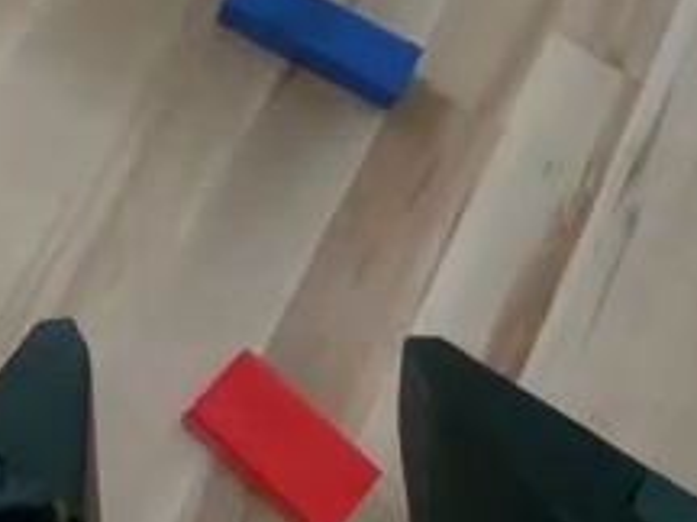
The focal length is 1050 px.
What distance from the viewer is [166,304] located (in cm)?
36.8

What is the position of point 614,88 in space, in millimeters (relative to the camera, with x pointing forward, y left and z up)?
(436, -107, 71)

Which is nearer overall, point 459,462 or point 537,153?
point 459,462

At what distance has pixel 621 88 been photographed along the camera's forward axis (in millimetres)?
437

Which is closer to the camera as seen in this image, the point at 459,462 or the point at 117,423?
the point at 459,462

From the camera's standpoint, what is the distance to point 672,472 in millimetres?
400

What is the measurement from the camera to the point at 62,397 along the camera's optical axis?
79 millimetres

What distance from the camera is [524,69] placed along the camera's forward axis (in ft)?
1.405

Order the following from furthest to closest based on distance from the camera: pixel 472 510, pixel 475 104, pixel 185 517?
pixel 475 104, pixel 185 517, pixel 472 510

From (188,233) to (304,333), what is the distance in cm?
5.5

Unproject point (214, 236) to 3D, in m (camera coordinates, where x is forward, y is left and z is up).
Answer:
(0.379, 0.049, 0.009)

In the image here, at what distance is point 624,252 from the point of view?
41.8 centimetres

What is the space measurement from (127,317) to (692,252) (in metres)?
0.222

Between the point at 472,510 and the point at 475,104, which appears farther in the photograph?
the point at 475,104

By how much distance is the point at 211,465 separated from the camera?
1.178 ft

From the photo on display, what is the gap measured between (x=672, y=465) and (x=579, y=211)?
100 mm

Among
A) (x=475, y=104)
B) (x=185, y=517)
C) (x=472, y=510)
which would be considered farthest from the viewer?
(x=475, y=104)

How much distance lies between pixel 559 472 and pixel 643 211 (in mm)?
364

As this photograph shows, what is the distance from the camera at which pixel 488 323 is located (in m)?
0.397

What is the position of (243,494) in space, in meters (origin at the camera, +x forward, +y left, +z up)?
(0.359, 0.037, -0.080)

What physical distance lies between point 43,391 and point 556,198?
35.4 centimetres

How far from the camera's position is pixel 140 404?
35.8cm

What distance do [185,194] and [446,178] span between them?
10.1cm
